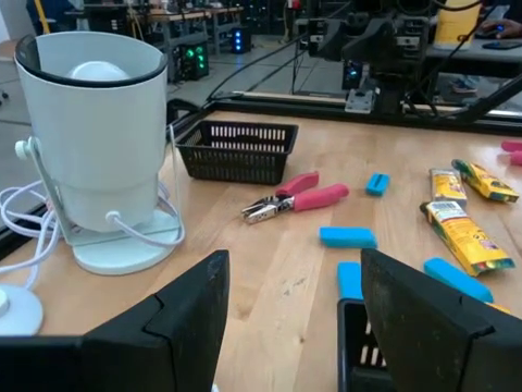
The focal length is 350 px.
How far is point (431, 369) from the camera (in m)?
0.07
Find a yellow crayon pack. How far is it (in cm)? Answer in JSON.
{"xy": [481, 257], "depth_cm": 32.3}
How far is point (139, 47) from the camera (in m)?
0.31
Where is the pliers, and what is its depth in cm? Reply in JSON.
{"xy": [290, 199], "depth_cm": 43.2}
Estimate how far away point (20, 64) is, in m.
0.25
